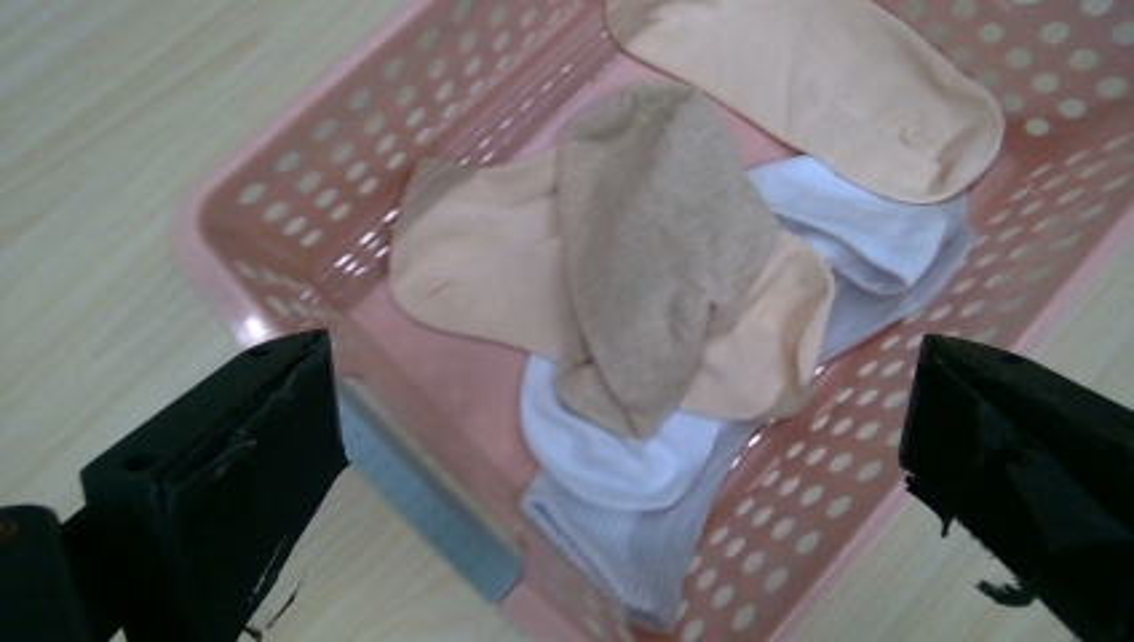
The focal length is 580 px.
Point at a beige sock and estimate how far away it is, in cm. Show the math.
Position in the image: (667, 220)
Opposite edges: (664, 83), (668, 412)
Size in pixels = sqrt((668 - 664)**2 + (412 - 83)**2) = 329 px
Actual size ~ 13.0 cm
Depth = focal length * actual size / size in pixels = 580 * 13.0 / 329 = 22.9 cm
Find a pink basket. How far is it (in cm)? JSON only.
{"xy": [461, 86], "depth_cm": 22.8}
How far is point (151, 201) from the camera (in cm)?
24.7
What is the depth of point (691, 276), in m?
0.213
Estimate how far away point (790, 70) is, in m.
0.266
